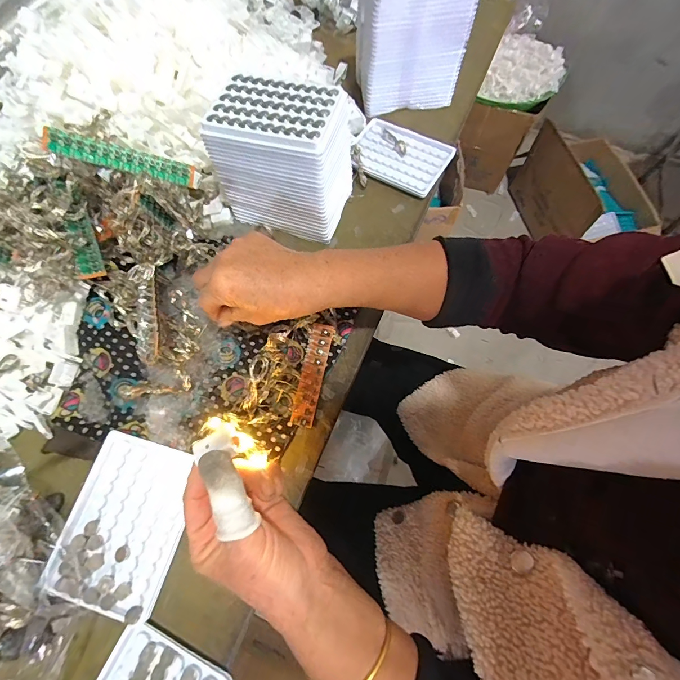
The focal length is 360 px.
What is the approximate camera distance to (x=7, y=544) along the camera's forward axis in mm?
287

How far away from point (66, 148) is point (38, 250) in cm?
9.9

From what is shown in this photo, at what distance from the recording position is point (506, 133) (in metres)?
1.173

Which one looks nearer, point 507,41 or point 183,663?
point 183,663

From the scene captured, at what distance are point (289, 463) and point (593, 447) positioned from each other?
242mm

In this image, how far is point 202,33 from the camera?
1.520 ft

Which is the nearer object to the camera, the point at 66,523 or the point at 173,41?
the point at 66,523

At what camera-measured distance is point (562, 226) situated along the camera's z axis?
4.095 feet

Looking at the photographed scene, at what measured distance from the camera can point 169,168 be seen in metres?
0.366

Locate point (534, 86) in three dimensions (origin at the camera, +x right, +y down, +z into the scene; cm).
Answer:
(59.5, -77.4, 110.4)

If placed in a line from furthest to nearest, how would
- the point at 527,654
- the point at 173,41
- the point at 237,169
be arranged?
the point at 173,41 > the point at 237,169 > the point at 527,654

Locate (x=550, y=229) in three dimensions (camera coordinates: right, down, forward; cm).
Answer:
(73.0, -38.1, 125.0)

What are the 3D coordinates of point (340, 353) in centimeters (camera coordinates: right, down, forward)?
(0.0, 1.5, 38.5)

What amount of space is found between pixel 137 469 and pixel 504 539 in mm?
314

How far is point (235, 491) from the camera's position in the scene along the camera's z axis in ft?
0.782

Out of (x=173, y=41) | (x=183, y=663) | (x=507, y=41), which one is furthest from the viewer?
(x=507, y=41)

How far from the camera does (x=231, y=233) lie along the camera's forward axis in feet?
1.493

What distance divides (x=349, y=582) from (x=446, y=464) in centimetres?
19.6

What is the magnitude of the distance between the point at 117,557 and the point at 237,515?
14.9 cm

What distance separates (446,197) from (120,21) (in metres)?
0.952

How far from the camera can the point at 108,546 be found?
0.992 ft

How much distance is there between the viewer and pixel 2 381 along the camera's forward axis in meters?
0.361

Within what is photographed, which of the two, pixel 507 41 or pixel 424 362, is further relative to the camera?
pixel 507 41
